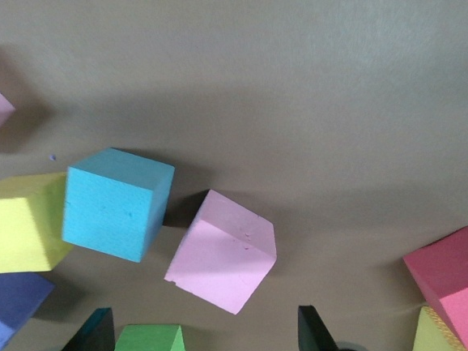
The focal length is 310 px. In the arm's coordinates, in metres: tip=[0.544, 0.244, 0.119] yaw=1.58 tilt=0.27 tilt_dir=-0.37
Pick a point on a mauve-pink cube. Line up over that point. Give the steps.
Mauve-pink cube: at (226, 255)
Where the gripper would land: (219, 249)
Gap right in the image ≈ 0.004 m
Gap up in the image ≈ -0.005 m
Image right, in the arm's axes = (cos(yaw), sin(yaw)) = (cos(1.58), sin(1.58)) = (-0.009, 1.000)
Image up, in the arm's axes = (-sin(yaw), cos(yaw)) = (-1.000, -0.009)
Move = gap right · image right + gap up · image up = 0.004 · (-0.009, 1.000) + (-0.005) · (-1.000, -0.009) = (0.005, 0.004) m
New position = tip + move = (0.544, 0.244) + (0.005, 0.004) = (0.549, 0.248) m
Length of the move = √(0.005² + 0.004²) = 0.006 m
Lined up before the move (within 0.02 m)? 0.006 < 0.02, so yes
